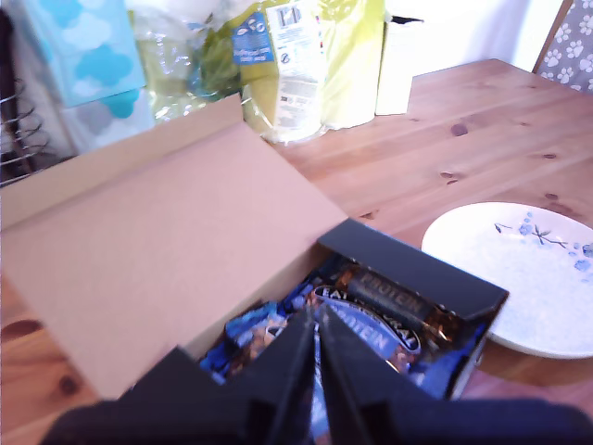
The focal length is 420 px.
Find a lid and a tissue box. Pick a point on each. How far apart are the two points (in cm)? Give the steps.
Lid: at (146, 259), depth: about 29.0 cm
Tissue box: at (85, 60), depth: about 45.9 cm
Difference across the image: about 24.1 cm
Depth difference = 45.9 - 29.0 = 16.9 cm
Straight-line distance = sqrt(difference across the image^2 + depth difference^2) = sqrt(24.1^2 + 16.9^2) = 29.4 cm
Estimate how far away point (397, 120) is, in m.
0.707
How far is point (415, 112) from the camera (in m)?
0.728
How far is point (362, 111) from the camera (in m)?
0.684
